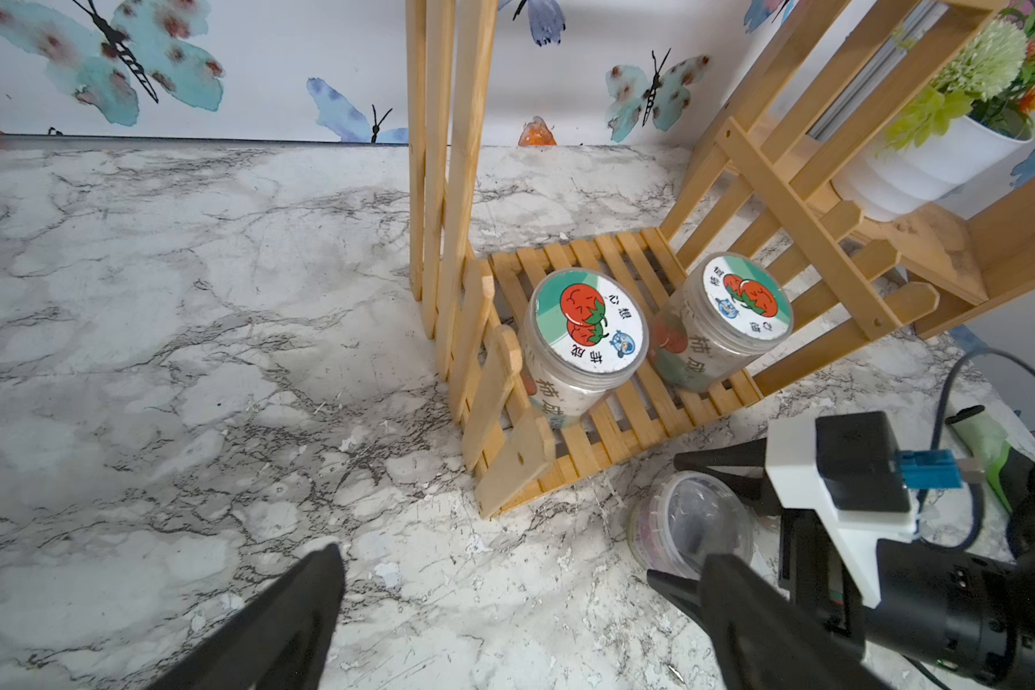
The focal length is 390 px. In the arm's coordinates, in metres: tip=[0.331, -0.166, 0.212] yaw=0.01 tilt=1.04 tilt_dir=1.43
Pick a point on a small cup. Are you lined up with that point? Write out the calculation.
Small cup: at (689, 521)
Where the gripper would land if lowered vertically: (449, 592)
Offset right in the image ≈ 0.148 m
Offset up in the image ≈ 0.037 m
Image right, in the arm's axes = (cos(yaw), sin(yaw)) = (cos(0.01), sin(0.01)) = (1.000, 0.010)
Image up, in the arm's axes = (-sin(yaw), cos(yaw)) = (-0.010, 1.000)
Move = offset right · image right + offset up · image up = 0.148 · (1.000, 0.010) + 0.037 · (-0.010, 1.000) = (0.148, 0.038) m
Target = tip + move = (0.331, -0.166) + (0.148, 0.038) = (0.479, -0.128) m
Length of the move = √(0.148² + 0.038²) = 0.153 m
Lined up (within 0.02 m)? 0.153 ≥ 0.02, so no
